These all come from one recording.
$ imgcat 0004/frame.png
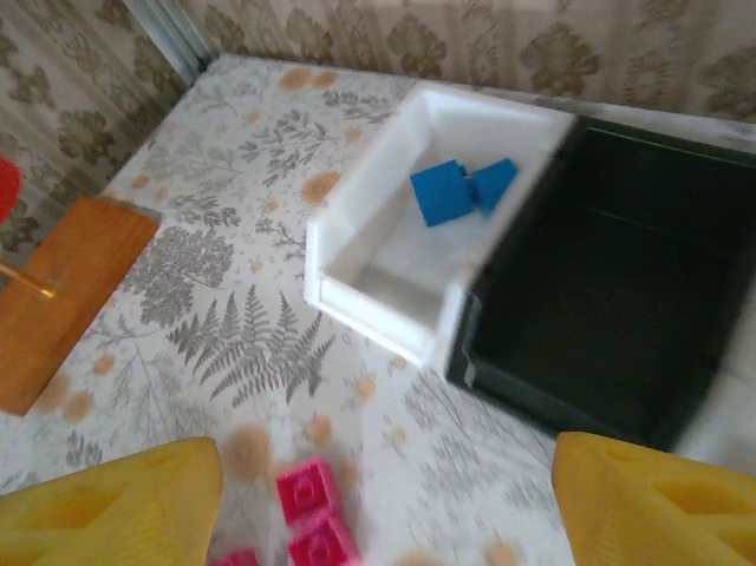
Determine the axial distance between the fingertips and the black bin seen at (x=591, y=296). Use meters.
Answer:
Roughly 0.204 metres.
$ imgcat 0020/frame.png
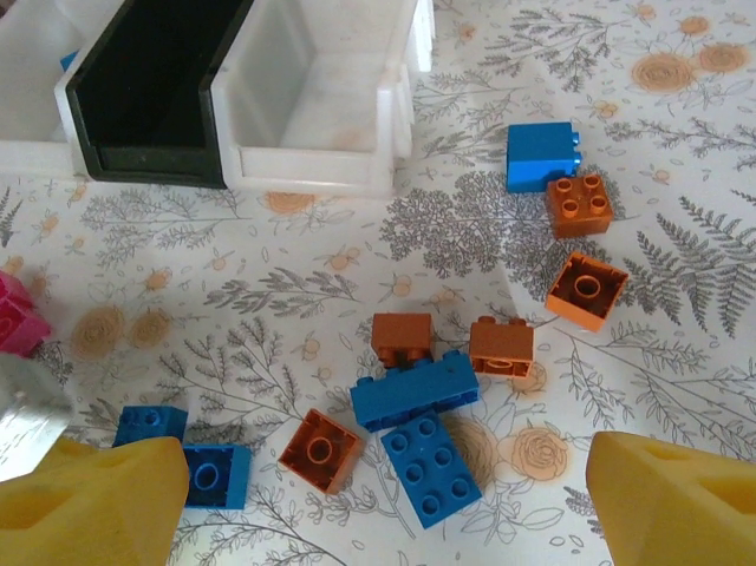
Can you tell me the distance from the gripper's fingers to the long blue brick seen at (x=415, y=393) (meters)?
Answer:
That's about 0.140 metres.
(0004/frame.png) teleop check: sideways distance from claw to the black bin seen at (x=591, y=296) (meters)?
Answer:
About 0.141 metres to the right.
